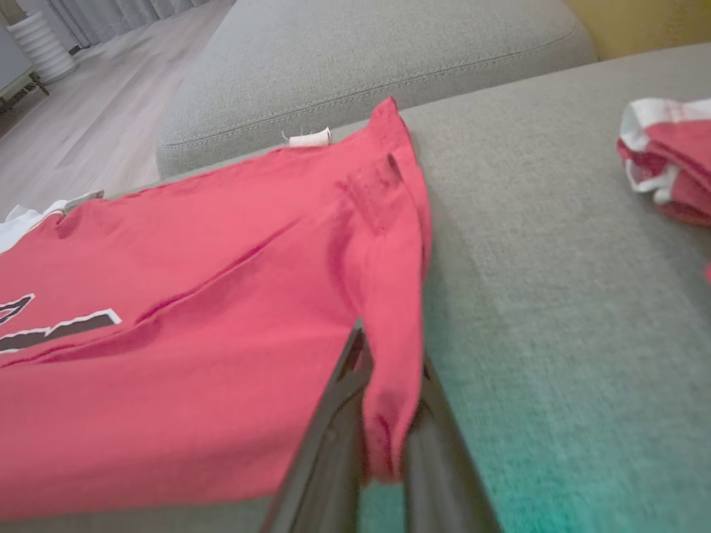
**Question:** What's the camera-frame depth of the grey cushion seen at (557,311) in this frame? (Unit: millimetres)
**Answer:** 125 mm

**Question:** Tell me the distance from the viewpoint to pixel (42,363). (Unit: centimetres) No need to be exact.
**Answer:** 16 cm

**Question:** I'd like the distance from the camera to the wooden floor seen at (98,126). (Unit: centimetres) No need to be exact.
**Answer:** 170 cm

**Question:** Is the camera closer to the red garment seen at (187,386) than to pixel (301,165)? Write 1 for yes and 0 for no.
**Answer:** 1

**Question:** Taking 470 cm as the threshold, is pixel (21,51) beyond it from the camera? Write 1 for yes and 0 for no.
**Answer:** 0

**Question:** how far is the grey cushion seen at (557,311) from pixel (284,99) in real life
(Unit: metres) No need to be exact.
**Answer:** 0.40 m

